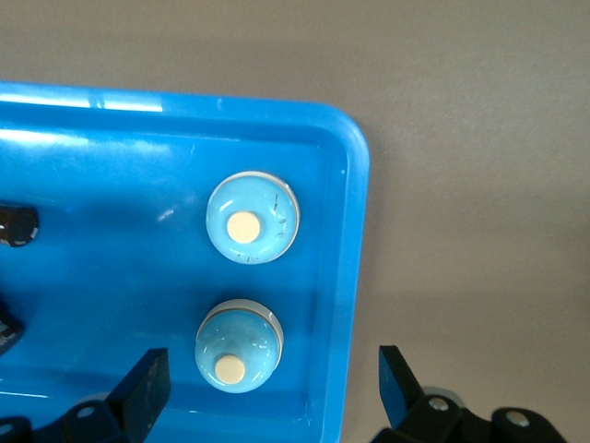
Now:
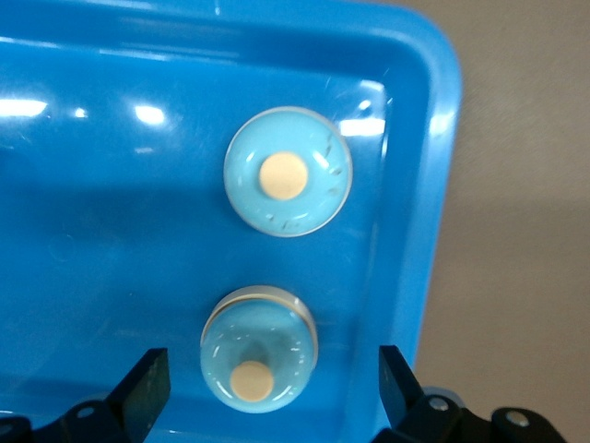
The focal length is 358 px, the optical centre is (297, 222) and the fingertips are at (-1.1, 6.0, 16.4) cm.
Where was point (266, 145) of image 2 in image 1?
[232, 205]
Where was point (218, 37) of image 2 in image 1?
[205, 126]
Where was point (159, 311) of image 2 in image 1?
[165, 319]
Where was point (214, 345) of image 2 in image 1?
[204, 344]
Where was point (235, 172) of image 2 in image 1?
[212, 222]
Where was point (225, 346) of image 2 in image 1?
[211, 345]
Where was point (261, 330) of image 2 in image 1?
[236, 333]
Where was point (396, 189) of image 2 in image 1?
[332, 227]
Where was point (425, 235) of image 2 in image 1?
[350, 262]
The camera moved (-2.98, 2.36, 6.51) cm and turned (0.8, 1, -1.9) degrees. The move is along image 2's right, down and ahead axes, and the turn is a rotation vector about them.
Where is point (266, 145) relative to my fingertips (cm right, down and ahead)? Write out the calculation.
Same point in image 1: (232, 205)
Lens distortion: small
With the camera's turn undone = (232, 205) rotated by (-0.8, -1, 1.9) degrees = (226, 208)
Shift in y = 208 - 145 = 63 px
Pixels from centre = 208 - 222 = -14 px
Depth = (focal length · move down - pixels from centre · move ahead) / shift = (358 · 2.36 - (-14) · 6.51) / 63 = (844.88 - (-91.14)) / 63 = 936.02 / 63 = 14.9 cm
Right of the camera = (x - centre x) · depth / focal length = (266 - 297) · 14.9 / 358 = -1.3 cm
Down from the camera = (y - centre y) · depth / focal length = (145 - 222) · 14.9 / 358 = -3.2 cm
From the fingertips = (right, down, depth) - fingertips = (-1.3, -3.2, 14.9) - (-1.1, 6.0, 16.4) = (-0.2, -9.2, -1.5) cm
Between the fingers? no
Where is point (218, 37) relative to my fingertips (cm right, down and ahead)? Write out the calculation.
Same point in image 1: (205, 126)
Lens distortion: small
With the camera's turn undone = (205, 126) rotated by (-0.8, -1, 1.9) degrees = (202, 128)
Shift in y = 128 - 37 = 91 px
Pixels from centre = 128 - 222 = -94 px
Depth = (focal length · move down - pixels from centre · move ahead) / shift = (358 · 2.36 - (-94) · 6.51) / 91 = (844.88 - (-611.94)) / 91 = 1456.82 / 91 = 16.0 cm
Right of the camera = (x - centre x) · depth / focal length = (218 - 297) · 16.0 / 358 = -3.5 cm
Down from the camera = (y - centre y) · depth / focal length = (37 - 222) · 16.0 / 358 = -8.3 cm
From the fingertips = (right, down, depth) - fingertips = (-3.5, -8.3, 16.0) - (-1.1, 6.0, 16.4) = (-2.4, -14.3, -0.4) cm
Between the fingers? no
